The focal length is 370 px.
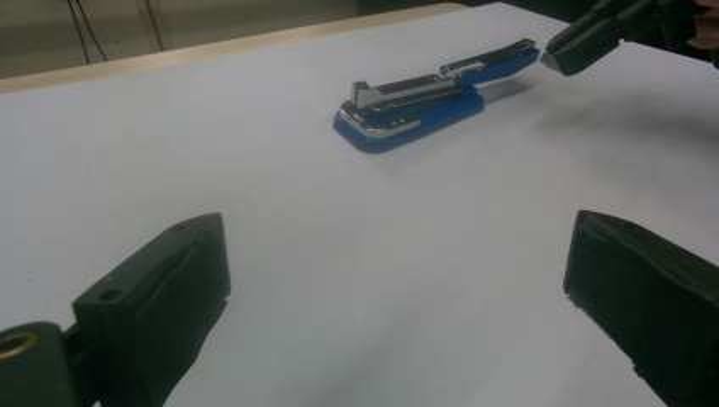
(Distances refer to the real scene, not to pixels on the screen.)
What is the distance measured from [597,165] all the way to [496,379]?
0.20 metres

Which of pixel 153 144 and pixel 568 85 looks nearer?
pixel 153 144

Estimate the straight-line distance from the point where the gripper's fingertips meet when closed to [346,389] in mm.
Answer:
78

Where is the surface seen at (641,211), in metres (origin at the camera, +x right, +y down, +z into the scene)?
(0.186, 0.005, 0.241)

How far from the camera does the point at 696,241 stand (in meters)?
0.22

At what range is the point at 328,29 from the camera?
53.4 cm

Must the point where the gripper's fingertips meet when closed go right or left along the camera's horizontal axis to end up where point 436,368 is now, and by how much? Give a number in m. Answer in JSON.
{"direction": "right", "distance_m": 0.023}

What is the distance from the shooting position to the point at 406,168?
261 millimetres

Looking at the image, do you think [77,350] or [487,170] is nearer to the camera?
[77,350]

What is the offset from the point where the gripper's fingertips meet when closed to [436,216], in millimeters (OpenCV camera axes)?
(38, 0, 113)

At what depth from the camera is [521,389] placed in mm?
153

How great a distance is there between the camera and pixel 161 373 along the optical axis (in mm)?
64

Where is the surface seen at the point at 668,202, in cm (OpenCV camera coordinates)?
(21.0, -0.1, 24.8)

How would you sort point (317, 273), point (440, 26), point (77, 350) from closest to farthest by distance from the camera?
1. point (77, 350)
2. point (317, 273)
3. point (440, 26)

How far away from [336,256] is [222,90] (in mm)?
219

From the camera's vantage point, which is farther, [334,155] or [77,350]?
[334,155]

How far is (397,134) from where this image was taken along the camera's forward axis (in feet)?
0.90

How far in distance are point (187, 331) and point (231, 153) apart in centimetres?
21.1

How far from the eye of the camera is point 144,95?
319 mm

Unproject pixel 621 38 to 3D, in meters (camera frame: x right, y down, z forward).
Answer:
(0.188, -0.119, 0.262)

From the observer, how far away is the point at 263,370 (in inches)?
6.03

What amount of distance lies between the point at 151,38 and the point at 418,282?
4.826ft

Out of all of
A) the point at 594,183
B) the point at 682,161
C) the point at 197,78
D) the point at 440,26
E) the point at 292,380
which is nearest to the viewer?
the point at 292,380

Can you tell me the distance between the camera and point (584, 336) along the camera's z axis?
0.566 feet

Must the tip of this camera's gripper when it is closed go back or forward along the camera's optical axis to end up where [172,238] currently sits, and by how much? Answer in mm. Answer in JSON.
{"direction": "back", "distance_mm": 38}

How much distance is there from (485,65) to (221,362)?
0.996ft

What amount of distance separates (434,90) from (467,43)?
203 millimetres
